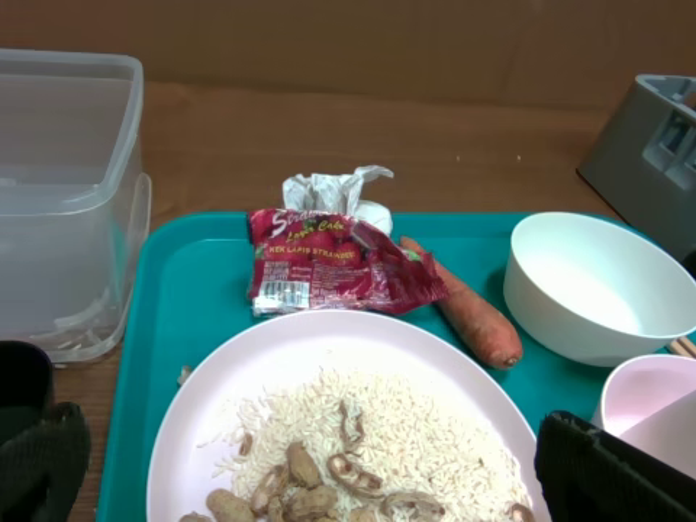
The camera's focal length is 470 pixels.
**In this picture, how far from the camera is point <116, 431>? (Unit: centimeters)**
About 21.4cm.

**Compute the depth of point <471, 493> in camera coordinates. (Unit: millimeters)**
Estimated at 227mm.

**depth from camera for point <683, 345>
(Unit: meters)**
0.336m from the camera.

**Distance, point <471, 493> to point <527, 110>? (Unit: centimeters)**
My estimate is 55.4cm.

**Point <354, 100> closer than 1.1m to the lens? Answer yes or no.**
yes

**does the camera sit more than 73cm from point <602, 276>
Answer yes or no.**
no

